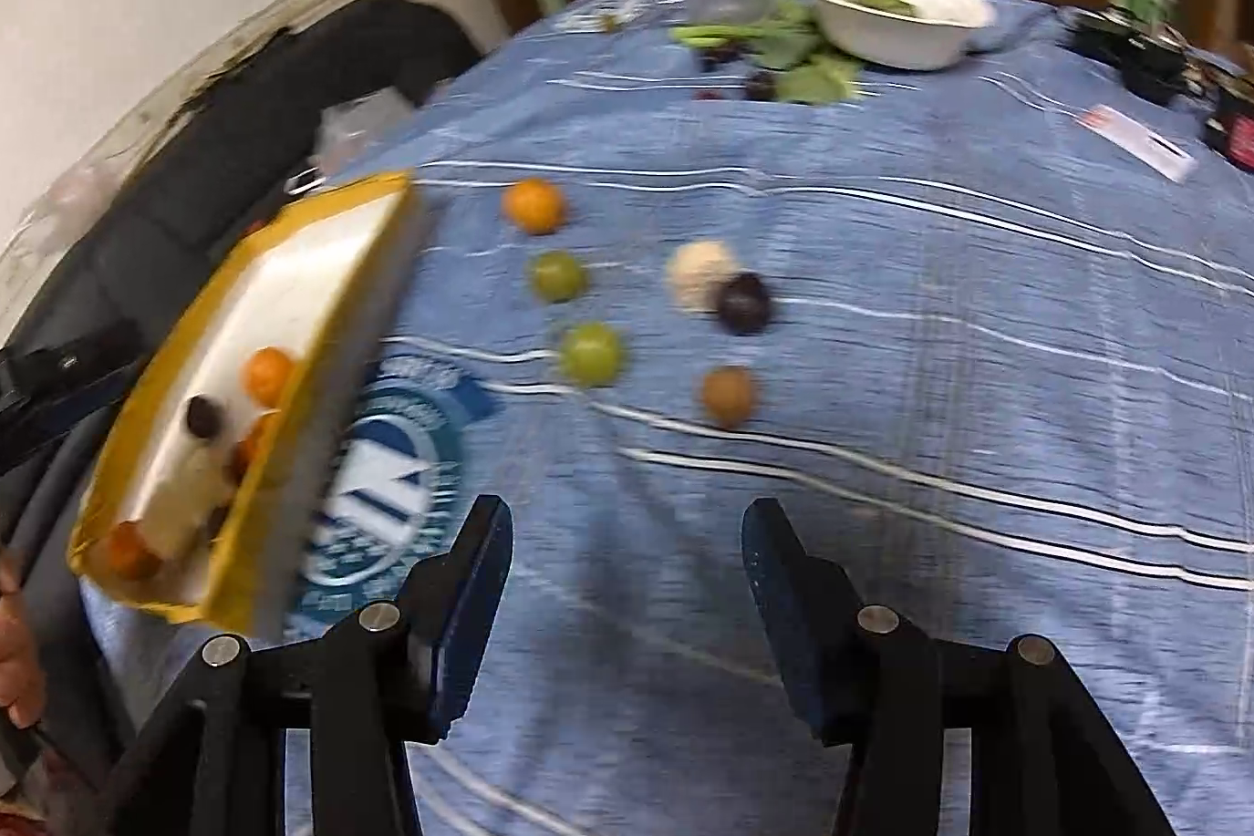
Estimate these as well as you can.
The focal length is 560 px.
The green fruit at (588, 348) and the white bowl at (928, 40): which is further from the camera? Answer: the white bowl
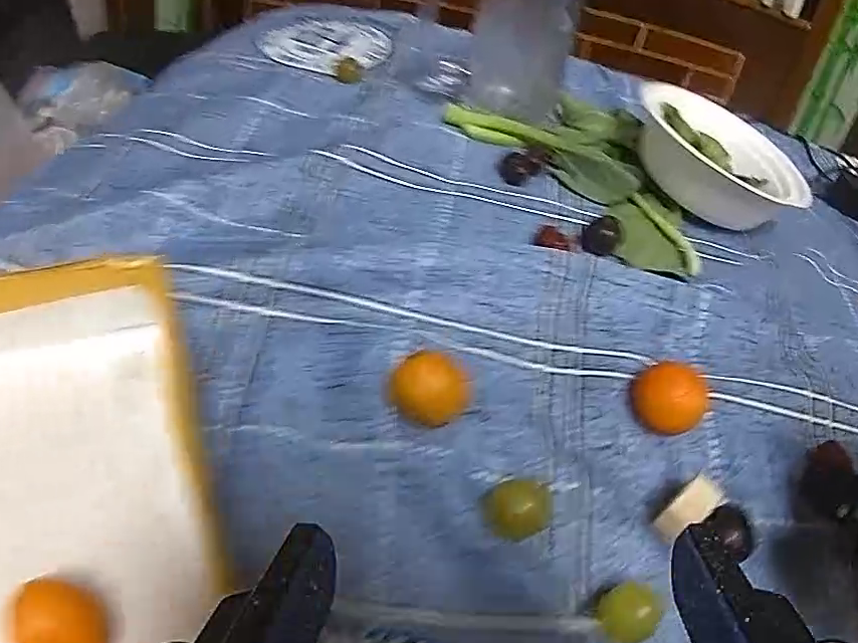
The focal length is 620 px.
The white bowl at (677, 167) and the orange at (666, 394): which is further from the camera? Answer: the white bowl
